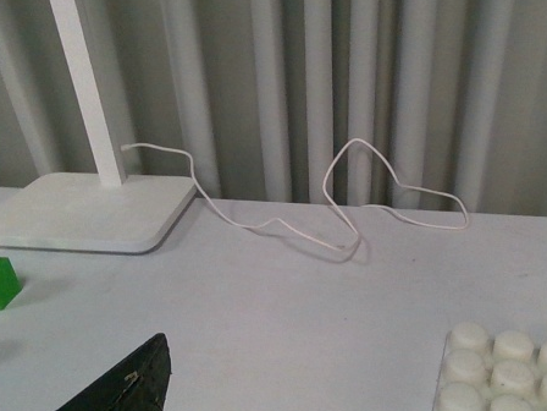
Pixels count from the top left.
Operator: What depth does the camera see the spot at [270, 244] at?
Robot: 514 mm from the camera.
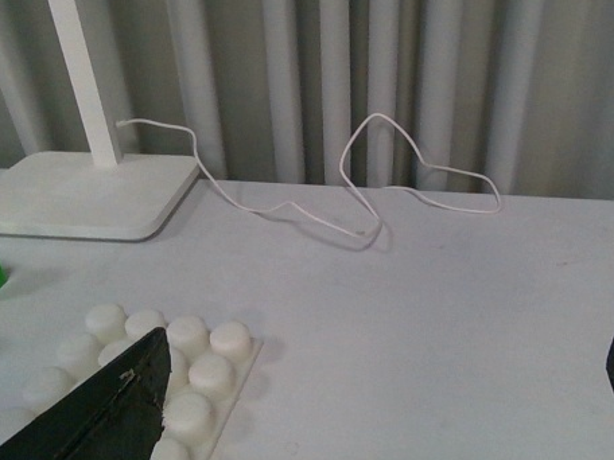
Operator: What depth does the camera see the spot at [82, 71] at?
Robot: 549 mm from the camera.
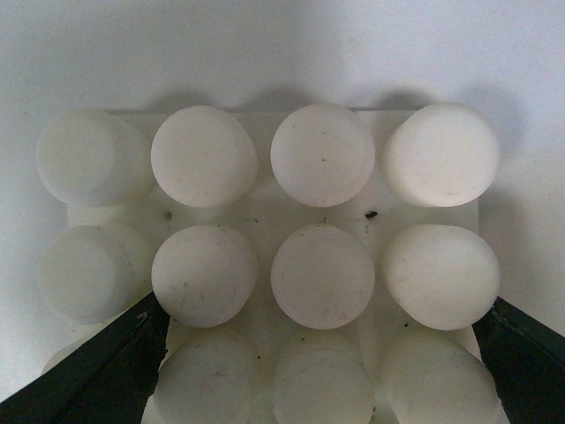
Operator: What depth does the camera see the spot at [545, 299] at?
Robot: 104 mm from the camera.
